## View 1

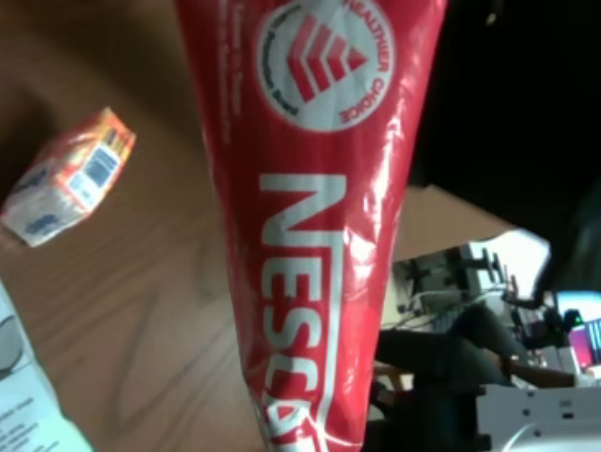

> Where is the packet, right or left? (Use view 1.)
Left.
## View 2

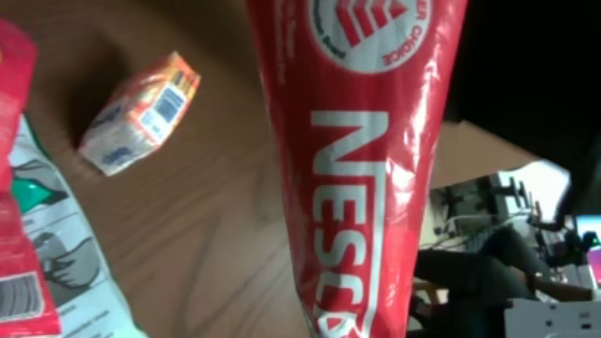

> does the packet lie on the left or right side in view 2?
Left.
